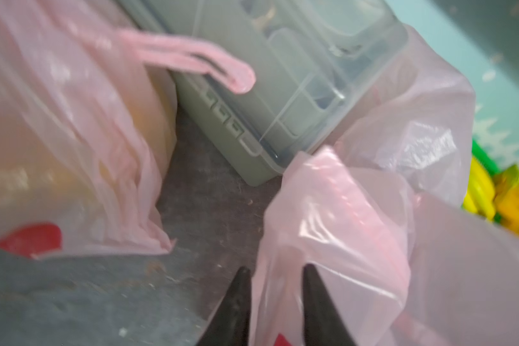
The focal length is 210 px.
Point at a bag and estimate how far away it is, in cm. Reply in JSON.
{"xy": [70, 128], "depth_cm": 12.9}
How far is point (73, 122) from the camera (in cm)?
12.6
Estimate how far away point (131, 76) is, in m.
0.157
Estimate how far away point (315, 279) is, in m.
0.084
